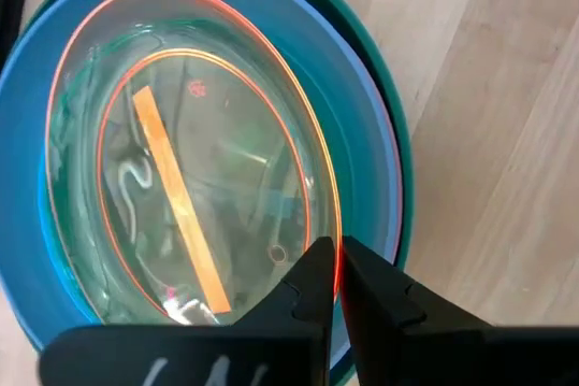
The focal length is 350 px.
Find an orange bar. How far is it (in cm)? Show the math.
Pixel: (144, 101)
Endpoints: (139, 90), (221, 312)
Span in the image = sqrt((221 - 139)**2 + (312 - 90)**2) = 237 px
Actual span ~ 10.4 cm
Depth = focal length * actual span / span in the image = 350 * 10.4 / 237 = 15.4 cm
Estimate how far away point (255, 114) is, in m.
0.144
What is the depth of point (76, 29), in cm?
15.3
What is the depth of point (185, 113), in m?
0.149
